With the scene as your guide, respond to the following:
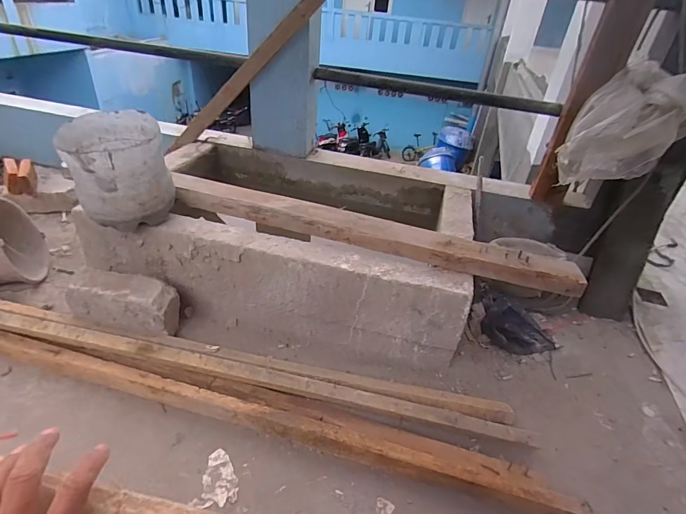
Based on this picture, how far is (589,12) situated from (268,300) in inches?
83.79

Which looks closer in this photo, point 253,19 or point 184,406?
point 184,406

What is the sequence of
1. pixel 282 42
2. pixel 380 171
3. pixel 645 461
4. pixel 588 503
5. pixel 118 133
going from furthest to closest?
pixel 380 171 > pixel 282 42 > pixel 118 133 > pixel 645 461 > pixel 588 503

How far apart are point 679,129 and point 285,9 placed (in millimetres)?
1404

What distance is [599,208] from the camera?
142.4 cm

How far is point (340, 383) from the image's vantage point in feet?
3.36

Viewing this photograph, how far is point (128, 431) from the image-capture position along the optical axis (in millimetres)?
946

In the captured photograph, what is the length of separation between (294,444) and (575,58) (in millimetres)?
2392

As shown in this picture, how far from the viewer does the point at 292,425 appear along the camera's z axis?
918mm

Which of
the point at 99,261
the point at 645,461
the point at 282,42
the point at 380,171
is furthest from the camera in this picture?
the point at 380,171

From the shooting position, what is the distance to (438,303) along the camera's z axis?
104.0cm

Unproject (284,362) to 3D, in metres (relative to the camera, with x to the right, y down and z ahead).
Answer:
(-0.162, 0.291, 1.076)

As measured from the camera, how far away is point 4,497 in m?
0.30

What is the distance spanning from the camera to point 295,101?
5.138 ft

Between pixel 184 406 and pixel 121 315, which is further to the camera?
pixel 121 315

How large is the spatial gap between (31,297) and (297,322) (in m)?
0.91

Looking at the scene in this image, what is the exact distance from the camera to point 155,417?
997mm

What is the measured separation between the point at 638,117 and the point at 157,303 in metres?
1.55

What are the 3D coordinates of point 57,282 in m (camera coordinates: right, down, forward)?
(-0.996, 0.090, 1.366)

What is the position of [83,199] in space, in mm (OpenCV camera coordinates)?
(-684, -151, 1034)

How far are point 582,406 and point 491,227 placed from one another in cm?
82.3

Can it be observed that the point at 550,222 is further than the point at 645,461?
Yes

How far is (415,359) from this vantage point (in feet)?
3.80
